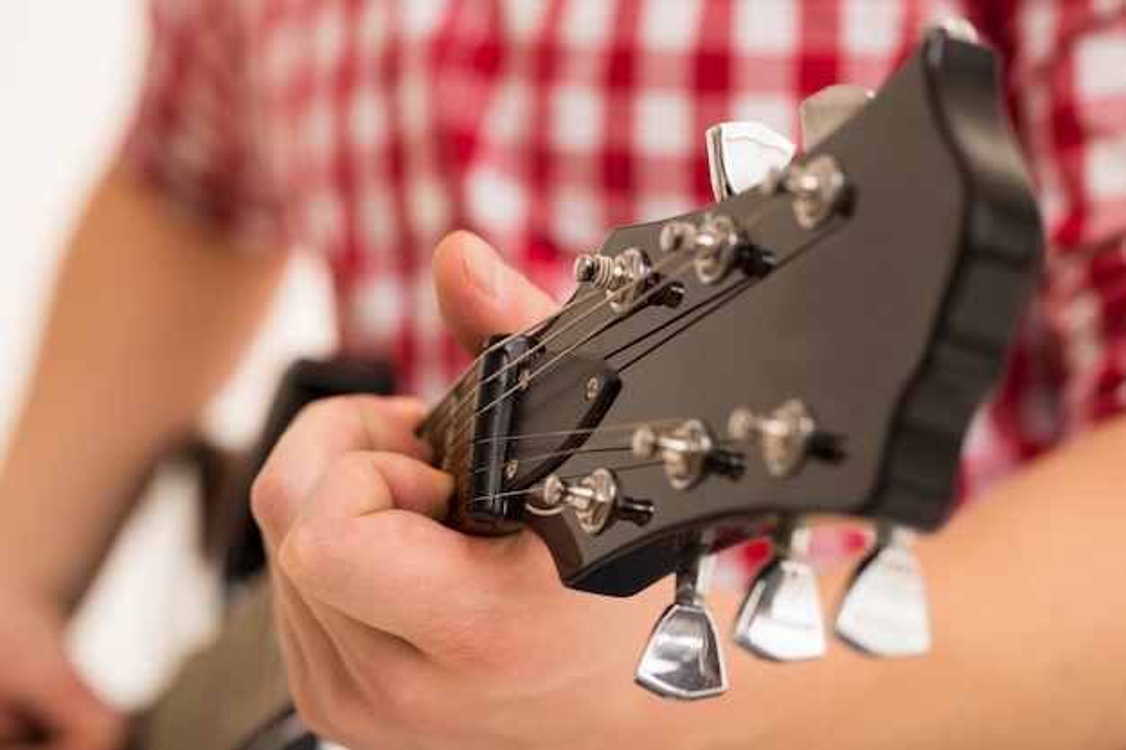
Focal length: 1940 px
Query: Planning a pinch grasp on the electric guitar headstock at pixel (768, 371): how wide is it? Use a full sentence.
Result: In reality, the electric guitar headstock at pixel (768, 371) is 87 millimeters wide.
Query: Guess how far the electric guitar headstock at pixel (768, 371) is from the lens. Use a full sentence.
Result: The electric guitar headstock at pixel (768, 371) lies at roughly 392 millimeters from the camera.
